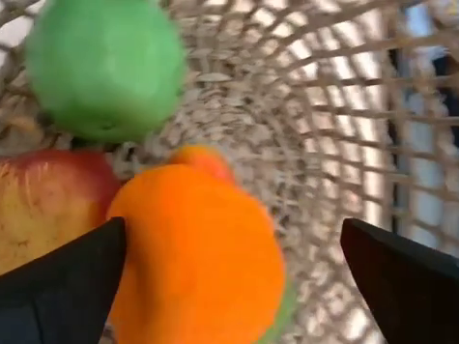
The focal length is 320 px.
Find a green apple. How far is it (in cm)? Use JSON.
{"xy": [105, 63], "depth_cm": 13.9}
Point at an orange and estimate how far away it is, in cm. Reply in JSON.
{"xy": [192, 251], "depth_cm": 9.9}
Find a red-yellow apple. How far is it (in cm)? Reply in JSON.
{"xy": [18, 213], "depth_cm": 11.7}
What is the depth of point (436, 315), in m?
0.069
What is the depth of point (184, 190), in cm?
10.7
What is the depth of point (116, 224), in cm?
9.8
